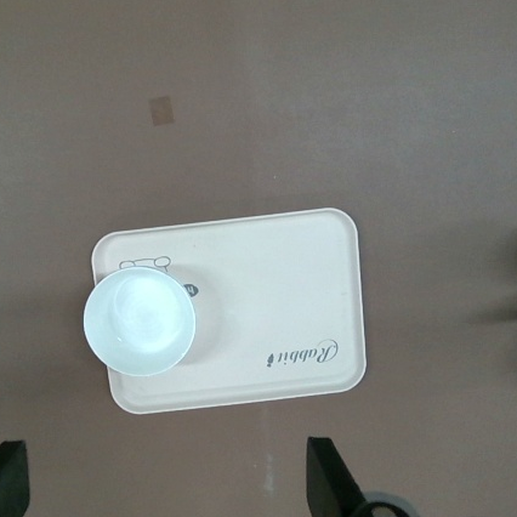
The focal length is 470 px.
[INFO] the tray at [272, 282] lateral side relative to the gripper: right
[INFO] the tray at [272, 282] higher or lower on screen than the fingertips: higher
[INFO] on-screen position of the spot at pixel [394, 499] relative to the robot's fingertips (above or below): below
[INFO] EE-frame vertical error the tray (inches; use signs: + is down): -0.6
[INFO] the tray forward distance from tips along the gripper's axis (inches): 15.2
